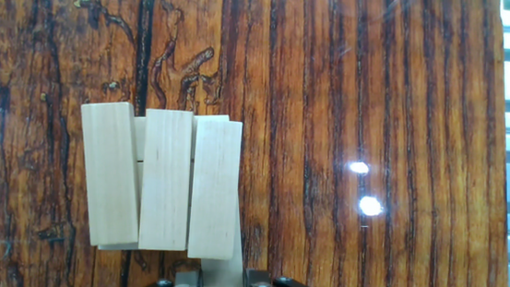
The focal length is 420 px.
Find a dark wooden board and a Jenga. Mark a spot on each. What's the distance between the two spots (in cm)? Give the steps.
Dark wooden board: at (374, 110), depth ≈ 32.2 cm
Jenga: at (162, 180), depth ≈ 22.4 cm
Difference in the image plane ≈ 15.6 cm
Depth difference = 32.2 − 22.4 = 9.8 cm
Distance = √(difference in the image plane² + depth difference²) = √(15.6² + 9.8²) = 18.4 cm
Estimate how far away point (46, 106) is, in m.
0.31
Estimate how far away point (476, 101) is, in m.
0.33
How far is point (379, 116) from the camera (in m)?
0.32
